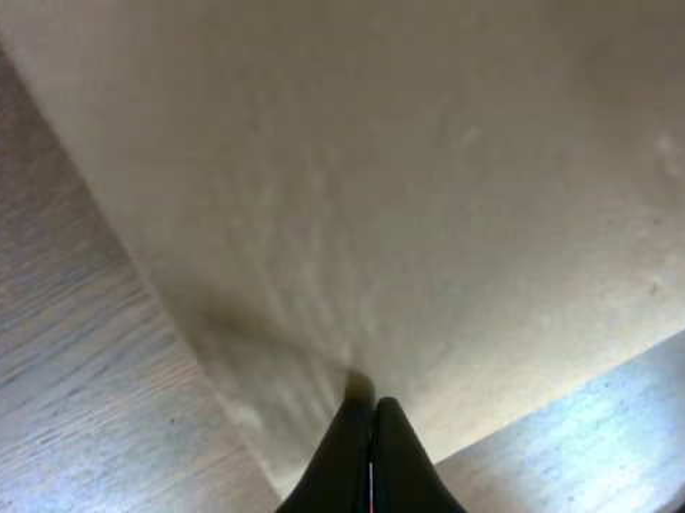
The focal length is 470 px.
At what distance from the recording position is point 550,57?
179 millimetres

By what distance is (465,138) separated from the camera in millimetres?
178

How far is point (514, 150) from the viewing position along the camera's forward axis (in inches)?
7.32

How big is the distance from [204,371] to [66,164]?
9.2cm

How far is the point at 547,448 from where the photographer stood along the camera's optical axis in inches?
10.40

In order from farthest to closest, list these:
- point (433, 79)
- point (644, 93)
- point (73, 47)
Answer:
point (644, 93)
point (433, 79)
point (73, 47)

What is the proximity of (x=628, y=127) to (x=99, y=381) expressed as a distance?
247mm

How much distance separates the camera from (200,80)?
15.2 cm

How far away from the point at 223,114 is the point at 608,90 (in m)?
0.159

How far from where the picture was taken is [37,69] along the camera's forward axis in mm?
149

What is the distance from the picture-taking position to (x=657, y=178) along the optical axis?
8.29 inches

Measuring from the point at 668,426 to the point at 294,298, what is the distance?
0.916 feet

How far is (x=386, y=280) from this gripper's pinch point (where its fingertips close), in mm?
93

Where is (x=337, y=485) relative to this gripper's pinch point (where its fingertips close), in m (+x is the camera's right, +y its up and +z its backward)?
(-0.007, 0.004, 0.034)

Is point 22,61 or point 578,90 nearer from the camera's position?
point 22,61

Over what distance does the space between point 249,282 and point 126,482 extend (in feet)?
0.355

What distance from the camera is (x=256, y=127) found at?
0.158 meters

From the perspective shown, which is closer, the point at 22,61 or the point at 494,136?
the point at 22,61

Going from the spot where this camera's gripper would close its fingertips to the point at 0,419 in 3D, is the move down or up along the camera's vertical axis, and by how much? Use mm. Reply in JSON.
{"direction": "down", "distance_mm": 27}

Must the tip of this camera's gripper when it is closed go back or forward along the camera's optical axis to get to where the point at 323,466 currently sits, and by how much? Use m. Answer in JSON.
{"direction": "back", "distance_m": 0.030}

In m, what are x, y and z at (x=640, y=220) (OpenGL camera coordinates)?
(0.146, 0.018, -0.215)

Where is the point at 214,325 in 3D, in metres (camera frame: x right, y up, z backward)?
(-0.048, -0.026, -0.180)

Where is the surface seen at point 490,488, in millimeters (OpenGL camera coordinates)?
(86, -135, -262)

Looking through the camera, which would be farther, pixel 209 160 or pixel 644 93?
pixel 644 93

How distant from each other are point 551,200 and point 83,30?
18.3 cm

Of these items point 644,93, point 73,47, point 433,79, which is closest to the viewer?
point 73,47

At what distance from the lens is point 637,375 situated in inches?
10.44
